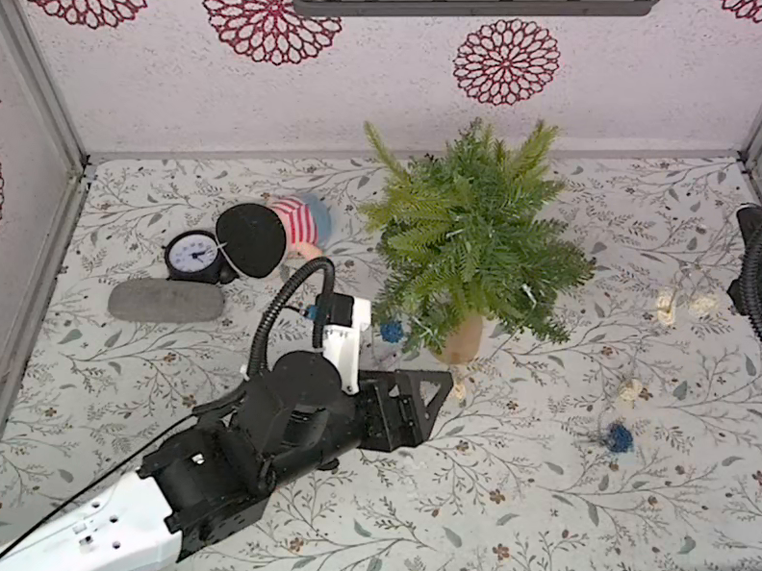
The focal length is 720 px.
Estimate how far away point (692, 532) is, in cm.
84.7
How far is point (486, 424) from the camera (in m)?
0.932
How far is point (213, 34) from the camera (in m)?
1.089
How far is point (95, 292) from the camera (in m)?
1.063
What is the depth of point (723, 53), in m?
1.132
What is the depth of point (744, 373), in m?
0.982
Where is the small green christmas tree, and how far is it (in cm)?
(470, 239), 74.9 cm
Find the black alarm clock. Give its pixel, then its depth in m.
(190, 255), 1.072 m
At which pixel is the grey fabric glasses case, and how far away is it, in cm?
(146, 300), 101.8 cm
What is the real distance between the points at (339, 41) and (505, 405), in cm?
59.3
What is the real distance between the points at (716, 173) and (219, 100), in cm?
85.4
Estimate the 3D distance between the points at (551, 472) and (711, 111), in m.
0.698
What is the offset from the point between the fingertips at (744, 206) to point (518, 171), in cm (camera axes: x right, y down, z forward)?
-19.0, -4.1, 11.9
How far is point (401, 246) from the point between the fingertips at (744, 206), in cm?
33.1
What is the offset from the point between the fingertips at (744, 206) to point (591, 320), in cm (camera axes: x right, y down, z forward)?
-3.7, 15.6, 36.7
